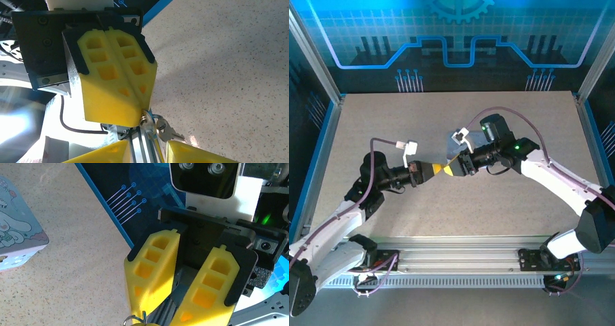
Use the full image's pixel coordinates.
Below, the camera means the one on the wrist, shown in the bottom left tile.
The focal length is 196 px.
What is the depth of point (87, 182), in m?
0.731
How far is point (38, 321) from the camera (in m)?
0.314
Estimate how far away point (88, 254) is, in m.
0.511
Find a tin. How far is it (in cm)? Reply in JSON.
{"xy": [7, 238], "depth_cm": 25.9}
